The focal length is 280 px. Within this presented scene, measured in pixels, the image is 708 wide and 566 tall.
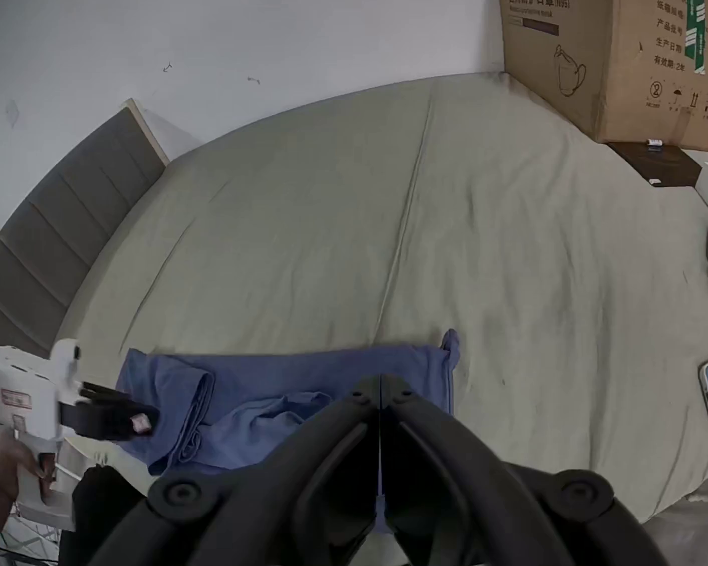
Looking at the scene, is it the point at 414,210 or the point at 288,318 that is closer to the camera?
the point at 288,318

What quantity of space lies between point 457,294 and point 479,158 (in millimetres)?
287

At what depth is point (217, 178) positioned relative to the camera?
2.319ft

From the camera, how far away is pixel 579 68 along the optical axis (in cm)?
34.8

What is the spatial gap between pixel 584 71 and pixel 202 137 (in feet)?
4.472

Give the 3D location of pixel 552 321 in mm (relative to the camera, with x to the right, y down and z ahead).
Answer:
(203, 43, 245)

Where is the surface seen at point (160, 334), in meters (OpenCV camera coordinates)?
(-0.317, 0.090, 0.397)

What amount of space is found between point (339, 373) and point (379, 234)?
19.9cm

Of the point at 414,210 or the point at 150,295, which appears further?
the point at 150,295

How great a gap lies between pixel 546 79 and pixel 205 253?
35.97 inches

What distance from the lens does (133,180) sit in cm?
89.6

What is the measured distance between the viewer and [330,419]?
0.081 metres

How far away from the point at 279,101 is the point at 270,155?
1.429 ft

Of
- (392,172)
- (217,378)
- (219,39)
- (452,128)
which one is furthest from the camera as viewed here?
(219,39)

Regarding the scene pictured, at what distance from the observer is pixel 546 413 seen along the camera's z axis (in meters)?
0.199

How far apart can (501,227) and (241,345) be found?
368 millimetres

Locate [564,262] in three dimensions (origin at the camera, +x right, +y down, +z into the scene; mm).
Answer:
(249, -21, 275)

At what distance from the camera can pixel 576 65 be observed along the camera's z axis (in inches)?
13.98

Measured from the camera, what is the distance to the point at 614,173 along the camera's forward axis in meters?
0.327

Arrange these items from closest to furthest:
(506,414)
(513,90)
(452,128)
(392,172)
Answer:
1. (506,414)
2. (392,172)
3. (452,128)
4. (513,90)

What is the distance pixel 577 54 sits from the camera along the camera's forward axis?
0.333 meters

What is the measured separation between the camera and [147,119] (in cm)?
93.4
